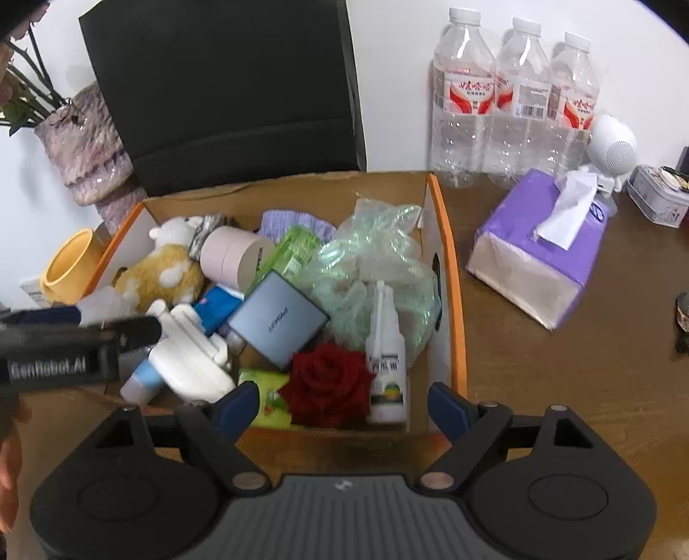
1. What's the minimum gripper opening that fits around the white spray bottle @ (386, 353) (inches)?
1.1 inches
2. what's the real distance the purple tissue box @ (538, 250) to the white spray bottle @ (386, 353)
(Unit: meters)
0.141 meters
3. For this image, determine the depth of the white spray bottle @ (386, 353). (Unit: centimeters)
21.2 centimeters
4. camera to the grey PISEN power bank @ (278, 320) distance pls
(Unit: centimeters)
22.8 centimeters
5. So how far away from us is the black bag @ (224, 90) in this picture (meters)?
0.220 meters
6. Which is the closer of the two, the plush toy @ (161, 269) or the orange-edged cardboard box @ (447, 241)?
The orange-edged cardboard box
